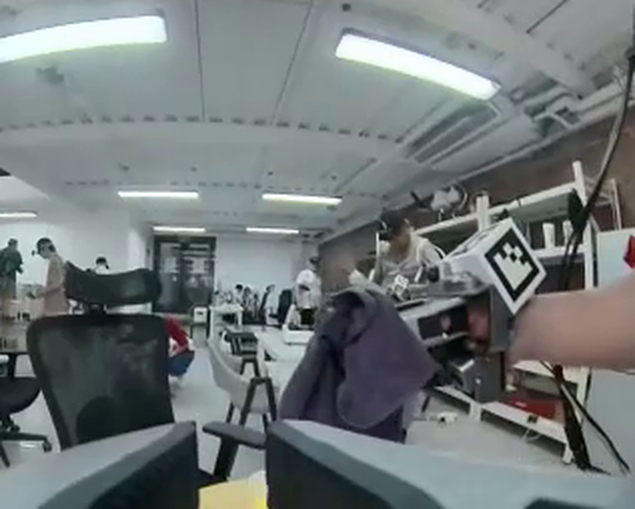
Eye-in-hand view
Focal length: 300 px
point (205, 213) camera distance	4.58 meters
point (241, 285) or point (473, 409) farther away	point (241, 285)
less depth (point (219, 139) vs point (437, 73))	point (437, 73)
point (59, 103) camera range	2.06 meters
